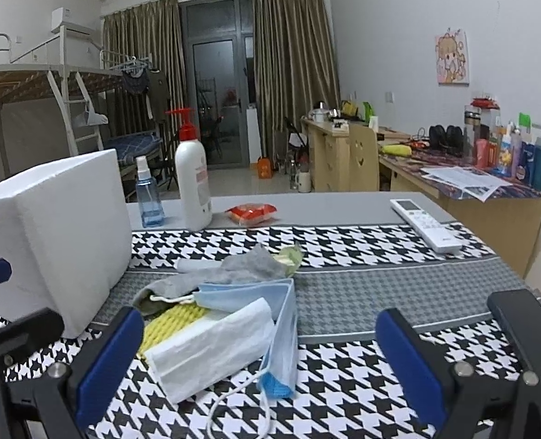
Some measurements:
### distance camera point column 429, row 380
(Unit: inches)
2.5 in

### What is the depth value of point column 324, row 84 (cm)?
348.7 cm

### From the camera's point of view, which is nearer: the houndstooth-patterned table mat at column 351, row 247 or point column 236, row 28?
the houndstooth-patterned table mat at column 351, row 247

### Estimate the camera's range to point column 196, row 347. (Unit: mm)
183 mm

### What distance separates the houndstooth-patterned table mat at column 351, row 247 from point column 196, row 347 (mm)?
267 mm

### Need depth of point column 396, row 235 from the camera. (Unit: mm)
411 mm

